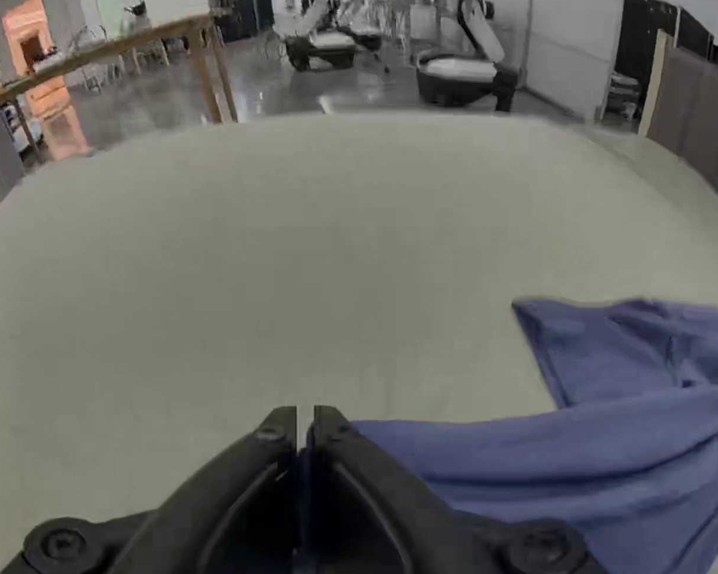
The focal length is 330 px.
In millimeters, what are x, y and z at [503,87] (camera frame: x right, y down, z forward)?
(1053, -1332, 1928)

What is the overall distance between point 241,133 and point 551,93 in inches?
112.43

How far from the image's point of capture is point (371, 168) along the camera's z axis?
56.3 centimetres

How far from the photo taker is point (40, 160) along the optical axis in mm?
1853

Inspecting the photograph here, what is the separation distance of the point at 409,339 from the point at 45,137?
440.4 cm

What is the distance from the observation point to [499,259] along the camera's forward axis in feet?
1.347

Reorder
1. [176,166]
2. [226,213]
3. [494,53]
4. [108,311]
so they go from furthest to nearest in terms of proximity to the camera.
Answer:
[494,53], [176,166], [226,213], [108,311]

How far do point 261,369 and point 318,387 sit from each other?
0.055 metres

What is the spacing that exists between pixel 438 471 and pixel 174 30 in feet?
5.201

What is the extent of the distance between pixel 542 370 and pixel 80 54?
182.8 cm

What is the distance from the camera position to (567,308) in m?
0.354

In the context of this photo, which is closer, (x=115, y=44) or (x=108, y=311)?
(x=108, y=311)

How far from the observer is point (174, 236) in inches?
16.45

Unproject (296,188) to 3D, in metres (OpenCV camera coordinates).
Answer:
(-0.098, -0.157, 0.510)

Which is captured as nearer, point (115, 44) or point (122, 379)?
point (122, 379)

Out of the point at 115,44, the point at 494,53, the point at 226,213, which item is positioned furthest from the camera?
the point at 494,53

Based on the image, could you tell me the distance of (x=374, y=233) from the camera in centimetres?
43.6

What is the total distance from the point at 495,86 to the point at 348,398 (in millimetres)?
2386

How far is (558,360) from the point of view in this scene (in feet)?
1.016

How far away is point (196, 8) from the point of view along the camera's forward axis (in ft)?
3.406

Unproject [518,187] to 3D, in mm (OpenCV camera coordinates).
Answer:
(294, -173, 550)

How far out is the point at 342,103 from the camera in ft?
7.509

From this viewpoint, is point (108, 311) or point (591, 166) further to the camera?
point (591, 166)
